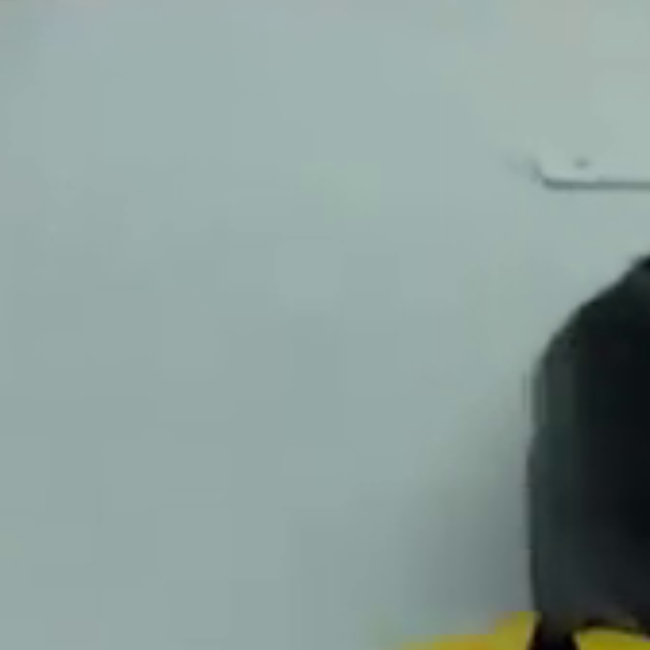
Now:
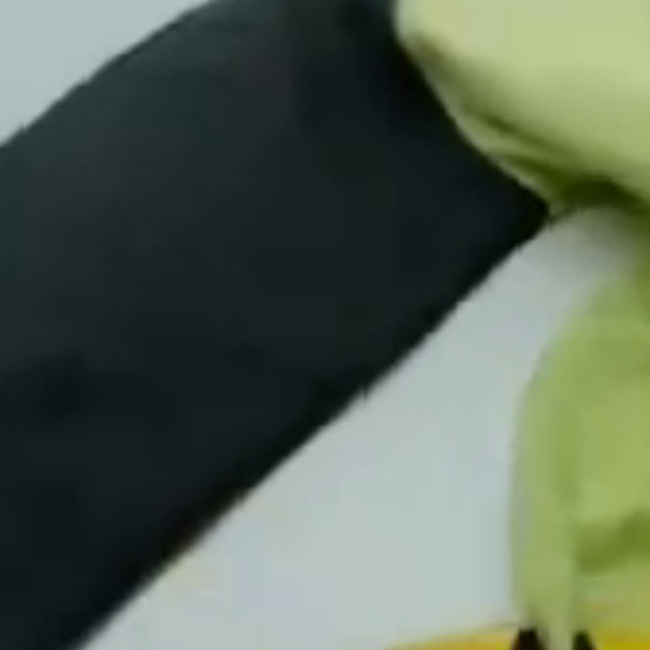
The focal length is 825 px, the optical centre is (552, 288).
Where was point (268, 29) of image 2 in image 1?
[648, 314]
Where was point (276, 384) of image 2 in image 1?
out of view
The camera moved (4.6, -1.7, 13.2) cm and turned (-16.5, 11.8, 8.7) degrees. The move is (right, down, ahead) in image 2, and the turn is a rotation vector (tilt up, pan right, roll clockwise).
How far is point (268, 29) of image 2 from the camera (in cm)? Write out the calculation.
Match in image 1: (648, 314)
Lens distortion: too large to triangulate
Depth ≈ 23.1 cm
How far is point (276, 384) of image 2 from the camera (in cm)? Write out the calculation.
Match in image 1: out of view, so can't triangulate
Depth ≈ 15.1 cm
